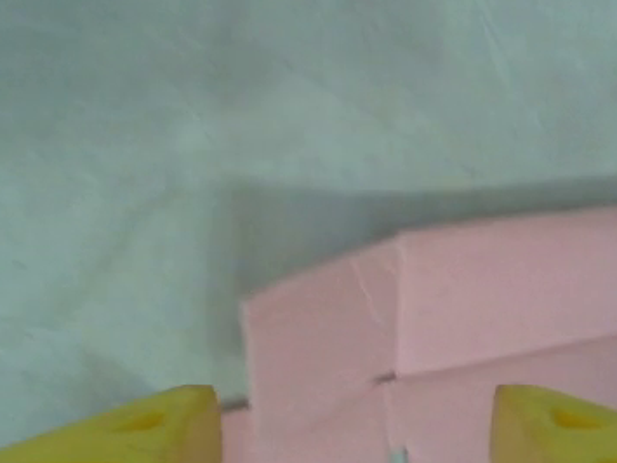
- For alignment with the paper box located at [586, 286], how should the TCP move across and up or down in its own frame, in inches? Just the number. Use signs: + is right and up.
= [2.6, -1.7]
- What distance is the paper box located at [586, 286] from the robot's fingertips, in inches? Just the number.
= 4.7
